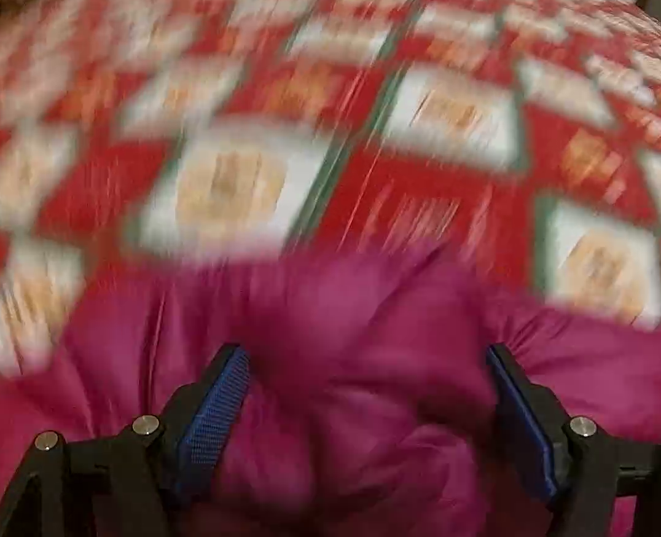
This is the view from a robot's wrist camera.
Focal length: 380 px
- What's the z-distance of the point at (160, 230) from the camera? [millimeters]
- around 167 millimeters
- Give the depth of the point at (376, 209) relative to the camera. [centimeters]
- around 16.7 centimeters
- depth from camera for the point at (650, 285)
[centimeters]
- around 14.2 centimeters
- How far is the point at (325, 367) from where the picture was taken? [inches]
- around 4.3 inches
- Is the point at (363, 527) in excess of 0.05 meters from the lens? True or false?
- true
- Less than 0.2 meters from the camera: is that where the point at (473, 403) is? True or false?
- true
